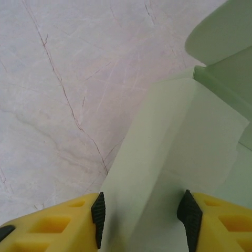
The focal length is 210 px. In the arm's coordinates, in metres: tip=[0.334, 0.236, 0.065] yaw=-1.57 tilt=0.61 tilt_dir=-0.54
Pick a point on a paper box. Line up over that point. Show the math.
Paper box: at (175, 142)
Going straight down, the gripper lands at: (144, 204)
Gap right in the picture ≈ 0.012 m
Gap up in the picture ≈ 0.028 m
Picture right, in the arm's axes = (cos(yaw), sin(yaw)) = (cos(-1.57), sin(-1.57)) = (0.001, -1.000)
Picture up, in the arm's axes = (-sin(yaw), cos(yaw)) = (1.000, 0.001)
Move = gap right × picture right + gap up × picture up = 0.012 × (0.001, -1.000) + 0.028 × (1.000, 0.001) = (0.028, -0.012) m
New position = tip + move = (0.334, 0.236) + (0.028, -0.012) = (0.362, 0.224) m
Length of the move = √(0.028² + (-0.012)²) = 0.030 m
Already lined up (within 0.02 m)? 0.030 ≥ 0.02, so no
